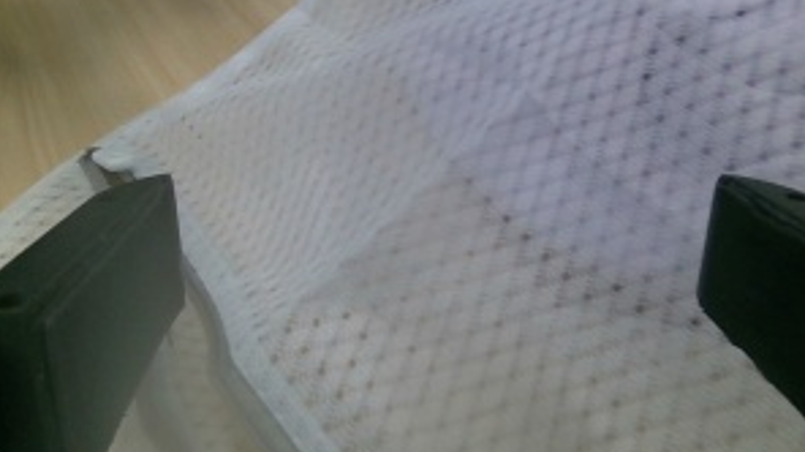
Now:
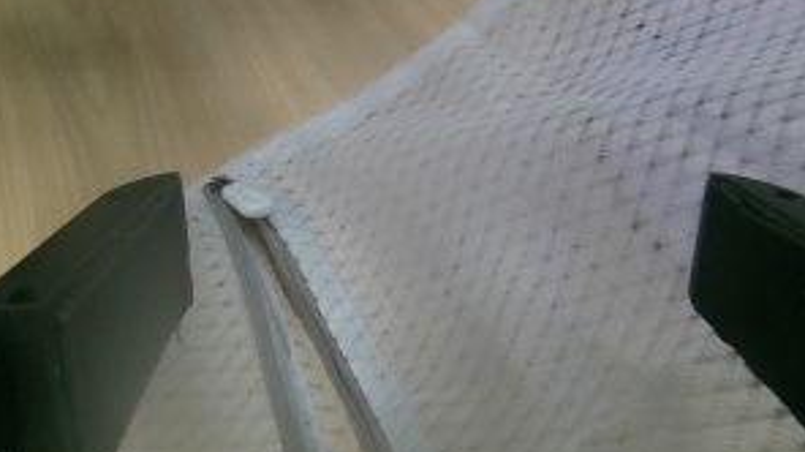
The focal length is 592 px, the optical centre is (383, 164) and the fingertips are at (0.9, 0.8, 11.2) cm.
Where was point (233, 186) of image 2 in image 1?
[101, 150]
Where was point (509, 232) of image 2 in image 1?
[333, 166]
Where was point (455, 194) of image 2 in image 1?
[287, 139]
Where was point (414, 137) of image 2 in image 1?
[255, 99]
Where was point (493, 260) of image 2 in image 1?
[319, 189]
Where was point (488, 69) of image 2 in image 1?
[313, 40]
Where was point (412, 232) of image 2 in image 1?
[255, 174]
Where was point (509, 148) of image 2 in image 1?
[330, 98]
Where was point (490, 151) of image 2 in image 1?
[315, 102]
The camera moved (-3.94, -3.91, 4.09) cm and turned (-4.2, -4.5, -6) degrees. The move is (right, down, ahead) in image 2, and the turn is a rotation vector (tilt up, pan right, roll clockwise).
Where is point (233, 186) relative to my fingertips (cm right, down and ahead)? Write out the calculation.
Same point in image 1: (101, 150)
Lens distortion: small
Corrected for the turn = (101, 150) rotated by (4.2, 4.5, 6) degrees = (160, 81)
Shift in y = 81 − 186 = -105 px
Pixels from centre = 81 − 164 = -83 px
Depth = (focal length × move down − pixels from centre × move ahead) / shift = (592 × (-3.91) − (-83) × 4.09) / (-105) = (-2314.72 − (-339.47)) / (-105) = -1975.25 / (-105) = 18.8 cm
Right of the camera = (x − centre x) × depth / focal length = (233 − 383) × 18.8 / 592 = -4.8 cm
Down from the camera = (y − centre y) × depth / focal length = (186 − 164) × 18.8 / 592 = 0.7 cm
Offset = (right, down, depth) − fingertips = (-4.8, 0.7, 18.8) − (0.9, 0.8, 11.2) = (-5.7, -0.1, 7.6) cm
Would the fingertips close on that exact spot? no
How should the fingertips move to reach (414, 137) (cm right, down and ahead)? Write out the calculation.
Same point in image 1: (255, 99)
Lens distortion: small
Corrected for the turn = (255, 99) rotated by (4.2, 4.5, 6) degrees = (311, 45)
Shift in x = 311 − 414 = -103 px
Pixels from centre = 311 − 383 = -72 px
Depth = (focal length × move right − pixels from centre × move ahead) / shift = (592 × (-3.94) − (-72) × 4.09) / (-103) = (-2332.48 − (-294.48)) / (-103) = -2038 / (-103) = 19.8 cm
Right of the camera = (x − centre x) × depth / focal length = (414 − 383) × 19.8 / 592 = 1.0 cm
Down from the camera = (y − centre y) × depth / focal length = (137 − 164) × 19.8 / 592 = -0.9 cm
Offset = (right, down, depth) − fingertips = (1.0, -0.9, 19.8) − (0.9, 0.8, 11.2) = (0.1, -1.7, 8.6) cm
Would the fingertips close on that exact spot? no
